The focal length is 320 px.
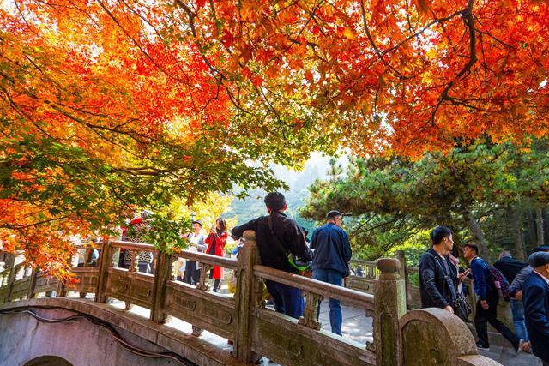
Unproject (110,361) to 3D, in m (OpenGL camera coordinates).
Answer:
(-2.91, -3.25, -6.09)

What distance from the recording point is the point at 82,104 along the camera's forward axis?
5.16 m

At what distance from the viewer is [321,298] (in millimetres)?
3337

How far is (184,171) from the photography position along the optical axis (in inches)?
178

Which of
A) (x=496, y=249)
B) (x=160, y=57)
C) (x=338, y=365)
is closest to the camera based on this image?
(x=338, y=365)

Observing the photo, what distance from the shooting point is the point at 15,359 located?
9987 millimetres

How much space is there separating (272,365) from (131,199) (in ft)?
8.52

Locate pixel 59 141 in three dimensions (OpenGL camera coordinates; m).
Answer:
(-2.82, 0.55, -4.77)

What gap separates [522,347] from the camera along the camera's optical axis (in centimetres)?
515

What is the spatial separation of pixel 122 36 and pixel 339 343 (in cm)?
768

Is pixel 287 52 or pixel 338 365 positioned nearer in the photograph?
pixel 338 365

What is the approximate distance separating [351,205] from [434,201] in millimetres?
2340

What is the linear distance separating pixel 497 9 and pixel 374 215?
627cm

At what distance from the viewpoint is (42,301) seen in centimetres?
891

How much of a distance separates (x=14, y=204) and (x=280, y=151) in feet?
16.5

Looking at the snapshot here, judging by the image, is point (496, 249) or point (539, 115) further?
point (496, 249)

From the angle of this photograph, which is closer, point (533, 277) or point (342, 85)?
point (533, 277)

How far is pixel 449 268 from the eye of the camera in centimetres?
420

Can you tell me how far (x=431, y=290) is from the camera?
12.7ft

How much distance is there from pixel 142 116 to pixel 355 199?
18.3ft

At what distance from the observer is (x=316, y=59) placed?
5.48 m

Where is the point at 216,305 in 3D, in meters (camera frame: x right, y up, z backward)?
(-0.76, -1.70, -4.46)

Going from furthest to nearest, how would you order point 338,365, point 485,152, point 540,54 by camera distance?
point 485,152
point 540,54
point 338,365
